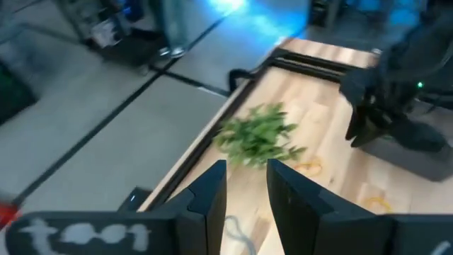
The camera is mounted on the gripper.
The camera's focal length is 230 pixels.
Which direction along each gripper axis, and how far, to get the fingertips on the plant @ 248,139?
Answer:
Right 1.1 inches, down 4.4 inches, forward 12.4 inches.
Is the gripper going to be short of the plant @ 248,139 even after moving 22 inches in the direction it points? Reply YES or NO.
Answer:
NO.
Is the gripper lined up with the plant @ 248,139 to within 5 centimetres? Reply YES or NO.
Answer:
NO.
